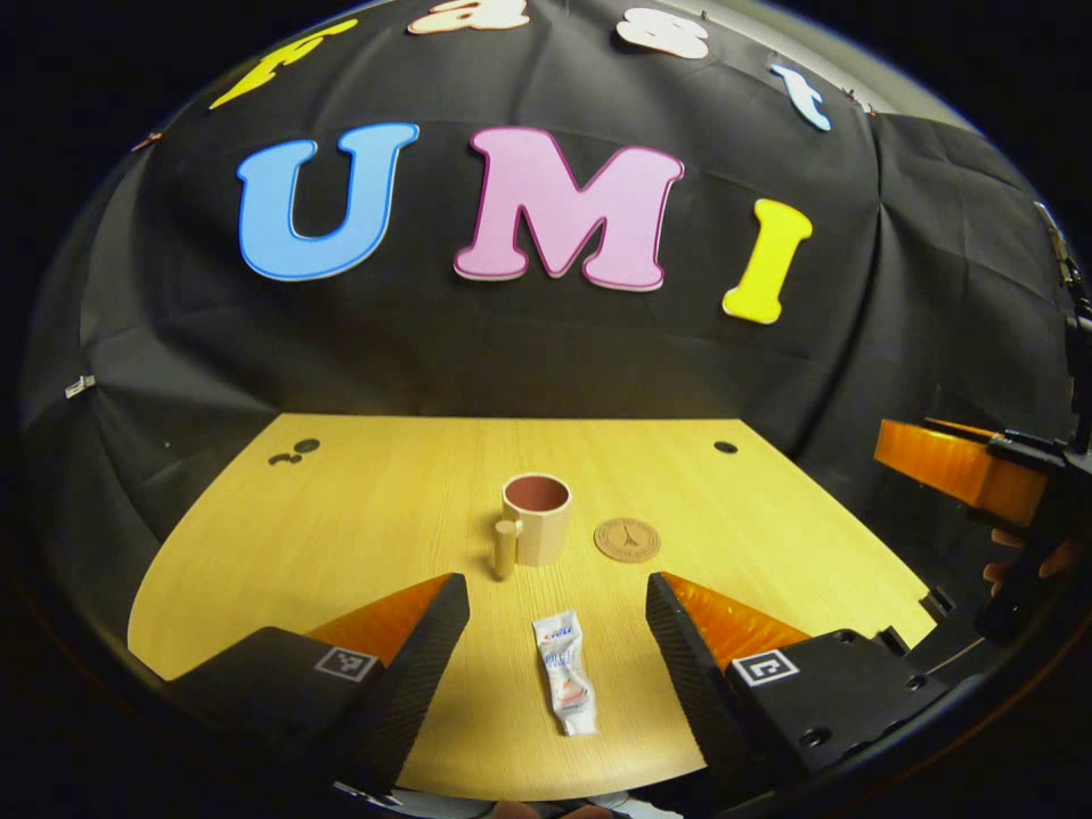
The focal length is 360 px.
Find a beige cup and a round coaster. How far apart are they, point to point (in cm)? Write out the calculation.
Beige cup: at (536, 493), depth ~ 42.6 cm
Round coaster: at (627, 539), depth ~ 46.2 cm
Gap in the image plane ~ 14.4 cm
Depth gap = 46.2 - 42.6 = 3.6 cm
Straight-line distance = sqrt(gap in the image plane**2 + depth gap**2) = sqrt(14.4**2 + 3.6**2) = 14.8 cm
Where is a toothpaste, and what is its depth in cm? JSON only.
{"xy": [556, 630], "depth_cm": 31.2}
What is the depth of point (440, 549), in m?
0.409
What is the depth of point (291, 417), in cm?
62.8
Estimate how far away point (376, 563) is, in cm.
36.6
